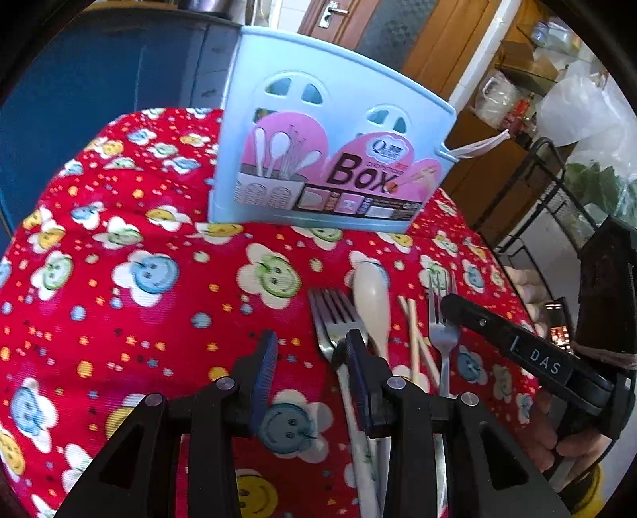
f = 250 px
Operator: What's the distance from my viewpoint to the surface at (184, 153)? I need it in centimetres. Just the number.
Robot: 22
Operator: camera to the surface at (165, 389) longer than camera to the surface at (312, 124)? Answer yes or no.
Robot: no
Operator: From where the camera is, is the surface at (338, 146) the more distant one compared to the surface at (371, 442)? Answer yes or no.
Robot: yes
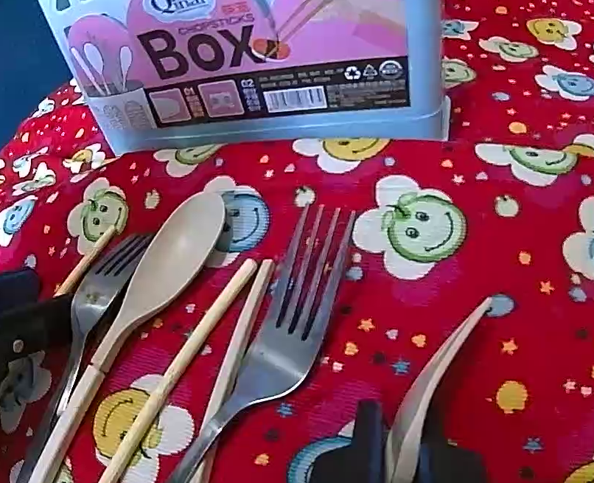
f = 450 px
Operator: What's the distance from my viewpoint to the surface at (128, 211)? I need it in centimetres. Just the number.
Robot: 20
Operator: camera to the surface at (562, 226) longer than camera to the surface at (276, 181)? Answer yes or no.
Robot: no
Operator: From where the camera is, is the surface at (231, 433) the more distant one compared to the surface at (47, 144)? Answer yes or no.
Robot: no
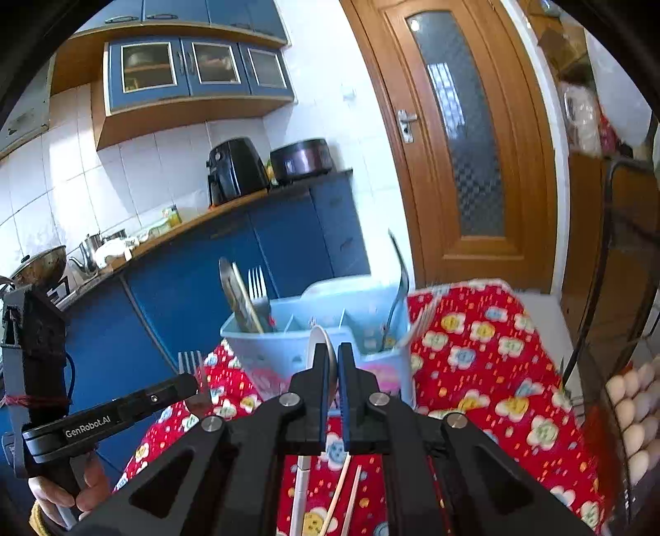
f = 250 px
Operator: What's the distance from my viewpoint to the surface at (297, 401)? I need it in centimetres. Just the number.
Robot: 7
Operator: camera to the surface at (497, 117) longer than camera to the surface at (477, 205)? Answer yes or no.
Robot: no
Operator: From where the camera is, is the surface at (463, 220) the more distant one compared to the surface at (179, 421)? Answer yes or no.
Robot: yes
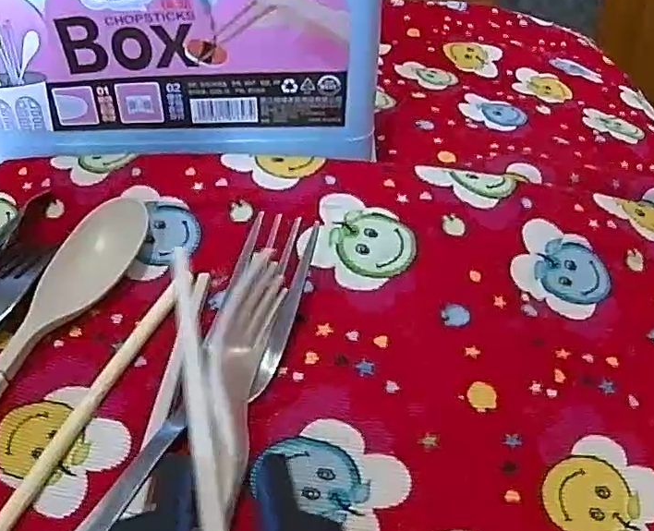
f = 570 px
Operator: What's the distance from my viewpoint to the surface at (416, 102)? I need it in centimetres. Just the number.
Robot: 30
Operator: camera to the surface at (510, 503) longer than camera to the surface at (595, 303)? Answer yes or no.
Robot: no
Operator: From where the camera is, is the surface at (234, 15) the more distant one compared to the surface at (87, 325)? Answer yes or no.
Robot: yes
